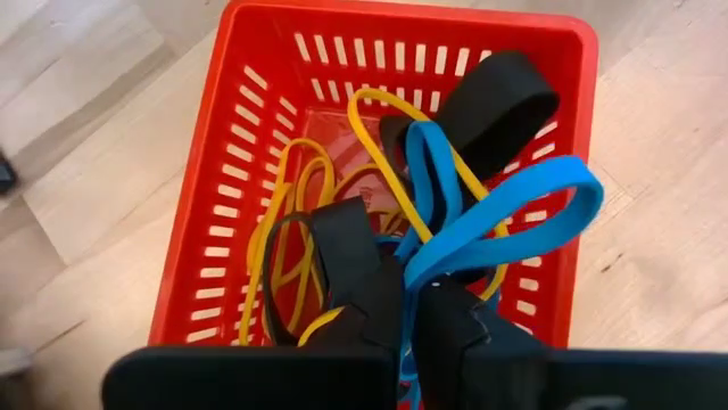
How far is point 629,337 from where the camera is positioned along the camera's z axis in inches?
5.65

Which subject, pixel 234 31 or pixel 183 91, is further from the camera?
pixel 183 91

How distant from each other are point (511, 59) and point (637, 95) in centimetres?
8.2

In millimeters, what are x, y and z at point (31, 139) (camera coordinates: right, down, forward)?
(-173, -36, 188)

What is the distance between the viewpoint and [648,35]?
0.157 metres

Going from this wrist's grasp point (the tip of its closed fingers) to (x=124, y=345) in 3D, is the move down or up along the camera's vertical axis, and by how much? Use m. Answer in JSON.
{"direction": "down", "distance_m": 0.044}

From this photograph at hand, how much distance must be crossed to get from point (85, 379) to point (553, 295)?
201mm

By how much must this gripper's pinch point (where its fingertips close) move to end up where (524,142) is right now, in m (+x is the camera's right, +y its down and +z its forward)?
(0.043, -0.041, 0.015)

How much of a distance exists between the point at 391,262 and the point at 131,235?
5.54 inches

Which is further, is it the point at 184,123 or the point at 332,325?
the point at 184,123

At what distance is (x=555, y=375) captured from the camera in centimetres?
3.6

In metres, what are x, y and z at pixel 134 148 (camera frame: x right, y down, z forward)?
(-0.115, -0.030, 0.180)

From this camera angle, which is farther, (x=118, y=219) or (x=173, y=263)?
(x=118, y=219)

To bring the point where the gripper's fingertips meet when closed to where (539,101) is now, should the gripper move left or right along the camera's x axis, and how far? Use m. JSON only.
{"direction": "right", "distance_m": 0.041}

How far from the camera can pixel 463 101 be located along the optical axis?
0.121 meters

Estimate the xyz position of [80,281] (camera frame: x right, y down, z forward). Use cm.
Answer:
(-13.8, 3.5, 17.5)

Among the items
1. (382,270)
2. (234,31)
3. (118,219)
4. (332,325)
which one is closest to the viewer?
(332,325)

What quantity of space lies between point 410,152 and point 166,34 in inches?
5.87

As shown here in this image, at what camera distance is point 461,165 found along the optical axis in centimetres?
12.0

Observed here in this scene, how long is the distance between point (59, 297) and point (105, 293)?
2.4 centimetres

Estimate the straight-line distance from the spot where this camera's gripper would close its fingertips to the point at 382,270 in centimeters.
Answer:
1.7

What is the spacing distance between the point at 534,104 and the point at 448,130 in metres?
0.027

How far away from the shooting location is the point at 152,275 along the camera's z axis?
17.1 centimetres

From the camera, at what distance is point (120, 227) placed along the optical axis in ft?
0.578

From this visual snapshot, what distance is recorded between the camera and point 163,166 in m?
0.177

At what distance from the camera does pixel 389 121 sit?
0.146 meters

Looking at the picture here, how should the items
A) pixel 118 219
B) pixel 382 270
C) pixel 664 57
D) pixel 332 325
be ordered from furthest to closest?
pixel 118 219, pixel 664 57, pixel 382 270, pixel 332 325
